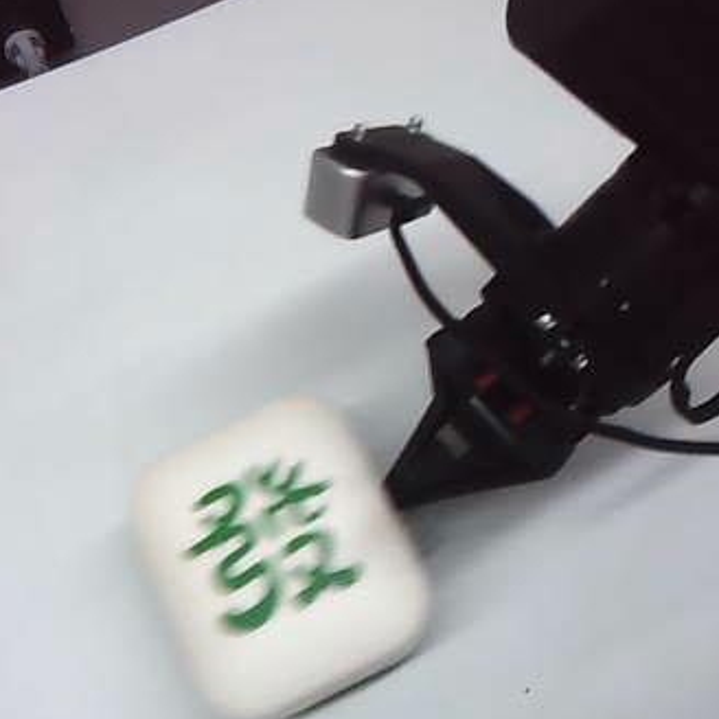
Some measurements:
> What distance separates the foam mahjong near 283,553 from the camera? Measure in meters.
0.336 m or so.
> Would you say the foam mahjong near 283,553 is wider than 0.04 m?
Yes
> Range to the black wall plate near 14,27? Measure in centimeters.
I'd estimate 84.2 cm.
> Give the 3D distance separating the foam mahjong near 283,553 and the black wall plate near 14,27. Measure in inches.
The distance is about 27.8 in.
